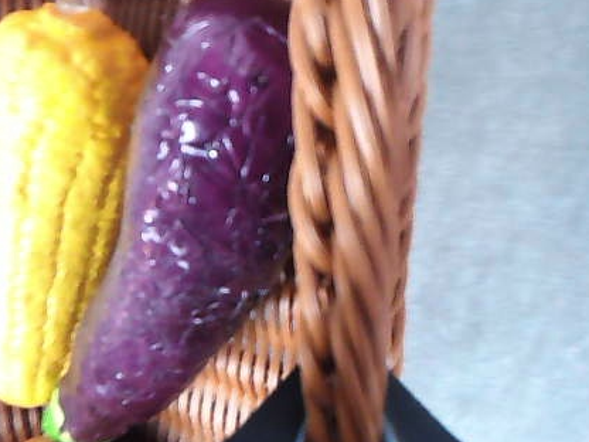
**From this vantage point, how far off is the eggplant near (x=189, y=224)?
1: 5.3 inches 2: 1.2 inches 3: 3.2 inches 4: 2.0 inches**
1

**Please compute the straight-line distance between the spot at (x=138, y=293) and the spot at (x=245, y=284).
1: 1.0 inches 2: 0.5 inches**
1

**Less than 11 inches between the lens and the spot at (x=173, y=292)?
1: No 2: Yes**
2

